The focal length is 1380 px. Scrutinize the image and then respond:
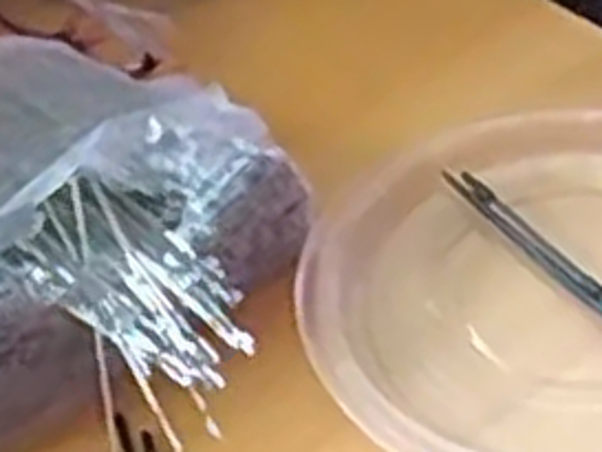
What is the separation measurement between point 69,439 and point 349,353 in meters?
0.117

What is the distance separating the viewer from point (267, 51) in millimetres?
781

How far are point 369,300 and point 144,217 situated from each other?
0.338 feet

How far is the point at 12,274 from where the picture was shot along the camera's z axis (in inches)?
20.94

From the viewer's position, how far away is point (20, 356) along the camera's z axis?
0.545 metres

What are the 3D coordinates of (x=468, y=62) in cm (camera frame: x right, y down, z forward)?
(8.8, -8.6, 72.7)

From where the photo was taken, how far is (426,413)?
536 mm

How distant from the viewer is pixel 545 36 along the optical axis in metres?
0.717

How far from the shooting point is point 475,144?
655 mm

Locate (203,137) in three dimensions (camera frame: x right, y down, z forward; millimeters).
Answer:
(-39, -36, 580)

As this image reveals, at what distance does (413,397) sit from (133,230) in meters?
0.127

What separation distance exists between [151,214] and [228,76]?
0.240m

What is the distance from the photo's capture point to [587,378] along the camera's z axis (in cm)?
54.5

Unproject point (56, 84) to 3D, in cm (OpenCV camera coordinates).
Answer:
(-10.9, -6.3, 65.2)

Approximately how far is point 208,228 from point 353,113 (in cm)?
20.1

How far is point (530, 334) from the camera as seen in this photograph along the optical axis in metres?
0.573

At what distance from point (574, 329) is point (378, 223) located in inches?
4.55

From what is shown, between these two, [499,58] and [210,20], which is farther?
[210,20]

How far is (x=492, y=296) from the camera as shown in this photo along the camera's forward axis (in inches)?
23.50
